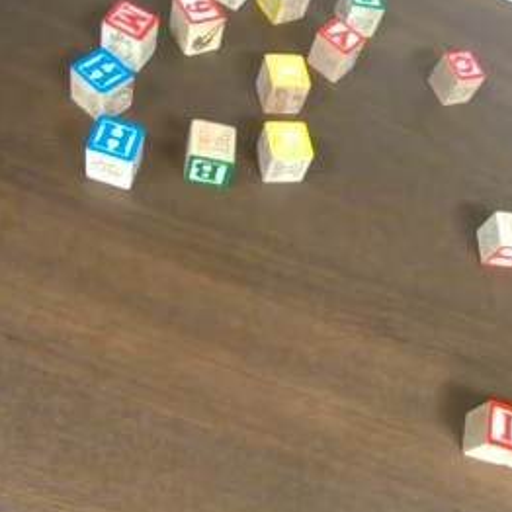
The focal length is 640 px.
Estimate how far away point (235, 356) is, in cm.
40.3
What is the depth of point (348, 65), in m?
0.523
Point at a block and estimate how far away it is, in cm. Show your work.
Pixel: (458, 75)
Endpoints: (435, 91), (477, 62)
Apparent size = √((477 - 435)² + (91 - 62)²) = 51 px
Physical size ≈ 4.1 cm
Depth = focal length × physical size / apparent size = 640 × 4.1 / 51 = 51.5 cm
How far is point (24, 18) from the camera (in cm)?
45.5
